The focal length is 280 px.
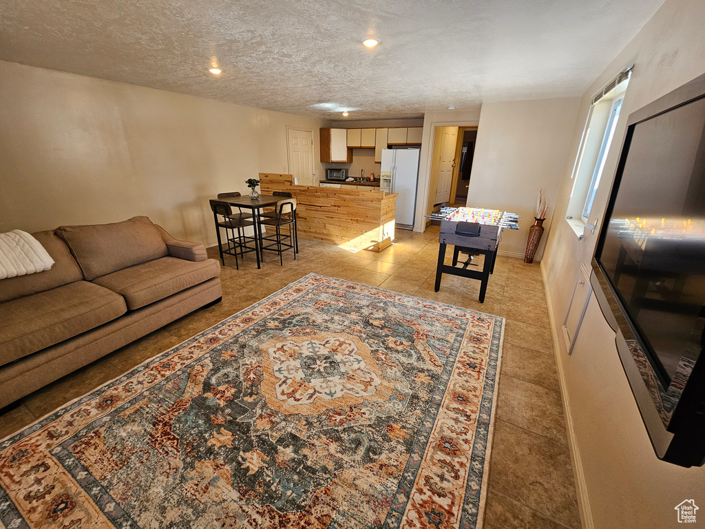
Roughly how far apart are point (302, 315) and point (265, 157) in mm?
4170

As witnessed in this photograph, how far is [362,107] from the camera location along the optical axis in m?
5.14

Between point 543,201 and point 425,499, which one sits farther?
point 543,201

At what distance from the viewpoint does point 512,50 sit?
7.38 feet

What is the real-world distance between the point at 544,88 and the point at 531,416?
3736 millimetres

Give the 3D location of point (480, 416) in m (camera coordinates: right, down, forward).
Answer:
(0.79, 0.94, 1.73)

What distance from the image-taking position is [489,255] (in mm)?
3029

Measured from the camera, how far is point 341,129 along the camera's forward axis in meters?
7.01

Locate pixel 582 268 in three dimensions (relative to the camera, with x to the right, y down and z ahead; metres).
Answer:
(1.72, 0.03, 2.09)

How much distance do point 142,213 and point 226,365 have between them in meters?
3.14

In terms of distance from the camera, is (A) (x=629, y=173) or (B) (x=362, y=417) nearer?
(A) (x=629, y=173)

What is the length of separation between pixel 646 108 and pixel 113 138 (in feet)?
16.4

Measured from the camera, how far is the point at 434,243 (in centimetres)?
537

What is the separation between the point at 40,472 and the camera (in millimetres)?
1361

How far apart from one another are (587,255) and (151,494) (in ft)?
9.79

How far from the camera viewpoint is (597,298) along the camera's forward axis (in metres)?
1.41

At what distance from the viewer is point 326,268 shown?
403 centimetres

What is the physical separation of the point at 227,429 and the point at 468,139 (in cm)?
1018

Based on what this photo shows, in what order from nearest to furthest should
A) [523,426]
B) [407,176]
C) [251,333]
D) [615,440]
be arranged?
[615,440], [523,426], [251,333], [407,176]

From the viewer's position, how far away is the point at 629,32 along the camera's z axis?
6.29ft

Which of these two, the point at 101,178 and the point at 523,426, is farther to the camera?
the point at 101,178

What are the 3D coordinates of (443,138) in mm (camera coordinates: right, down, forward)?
(2009, -2782, 6176)

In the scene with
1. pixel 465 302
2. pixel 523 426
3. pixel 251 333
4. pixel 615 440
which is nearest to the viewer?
pixel 615 440
